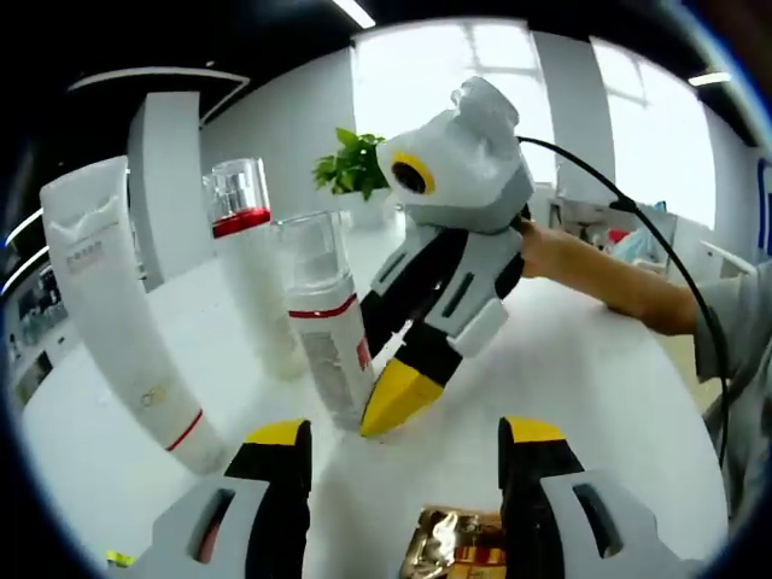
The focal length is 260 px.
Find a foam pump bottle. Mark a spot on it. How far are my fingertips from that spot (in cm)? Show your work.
Where the fingertips would meet: at (393, 403), depth ≈ 12.4 cm
Foam pump bottle: at (331, 326), depth ≈ 11.2 cm
Ahead = object depth − fingertip depth = 11.2 − 12.4 = -1.2 cm
Right of the fingertips ≈ -2.8 cm
Down from the fingertips ≈ -4.1 cm
Total distance = √(ahead² + right² + down²) = √((-1.2)² + (-2.8)² + (-4.1)²) = 5.1 cm
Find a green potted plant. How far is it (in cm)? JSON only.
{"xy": [352, 162], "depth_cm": 73.5}
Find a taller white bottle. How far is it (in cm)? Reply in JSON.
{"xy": [257, 272], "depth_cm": 15.4}
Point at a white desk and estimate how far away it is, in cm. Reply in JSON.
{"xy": [604, 398], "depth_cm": 12.3}
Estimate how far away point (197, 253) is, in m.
1.909
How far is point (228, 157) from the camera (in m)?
2.247
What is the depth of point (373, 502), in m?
0.095
